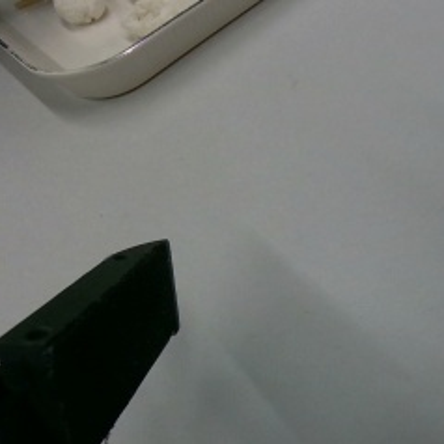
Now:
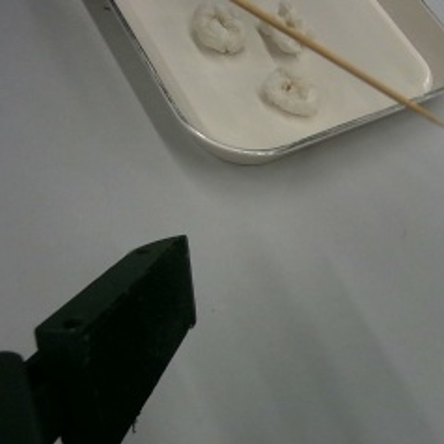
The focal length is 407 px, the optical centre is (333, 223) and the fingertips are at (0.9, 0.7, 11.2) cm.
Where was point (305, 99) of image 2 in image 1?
[158, 16]
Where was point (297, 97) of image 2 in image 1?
[152, 18]
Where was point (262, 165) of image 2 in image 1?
[136, 86]
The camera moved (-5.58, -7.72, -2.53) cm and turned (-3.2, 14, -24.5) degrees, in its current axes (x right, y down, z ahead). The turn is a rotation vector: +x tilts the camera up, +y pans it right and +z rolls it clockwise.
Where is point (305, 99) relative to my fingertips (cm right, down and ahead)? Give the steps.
Same point in image 1: (158, 16)
Lens distortion: small
Without the rotation = (158, 16) rotated by (3.2, -14, 24.5) degrees = (149, -127)
Parallax in y = -127 - 99 = -226 px
Pixels from centre = -127 - 223 = -350 px
Depth = (focal length × move down - pixels from centre × move ahead) / parallax = (407 × (-7.72) - (-350) × (-2.53)) / (-226) = (-3142.04 - 885.5) / (-226) = -4027.54 / (-226) = 17.8 cm
Right of the camera = (x - centre x) × depth / focal length = (305 - 333) × 17.8 / 407 = -1.2 cm
Down from the camera = (y - centre y) × depth / focal length = (99 - 223) × 17.8 / 407 = -5.4 cm
Offset = (right, down, depth) - fingertips = (-1.2, -5.4, 17.8) - (0.9, 0.7, 11.2) = (-2.1, -6.1, 6.6) cm
Between the fingers? no
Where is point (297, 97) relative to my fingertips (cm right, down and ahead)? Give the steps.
Same point in image 1: (152, 18)
Lens distortion: small
Without the rotation = (152, 18) rotated by (3.2, -14, 24.5) degrees = (141, -129)
Parallax in y = -129 - 97 = -226 px
Pixels from centre = -129 - 223 = -352 px
Depth = (focal length × move down - pixels from centre × move ahead) / parallax = (407 × (-7.72) - (-352) × (-2.53)) / (-226) = (-3142.04 - 890.56) / (-226) = -4032.6 / (-226) = 17.8 cm
Right of the camera = (x - centre x) × depth / focal length = (297 - 333) × 17.8 / 407 = -1.6 cm
Down from the camera = (y - centre y) × depth / focal length = (97 - 223) × 17.8 / 407 = -5.5 cm
Offset = (right, down, depth) - fingertips = (-1.6, -5.5, 17.8) - (0.9, 0.7, 11.2) = (-2.5, -6.2, 6.6) cm
Between the fingers? no
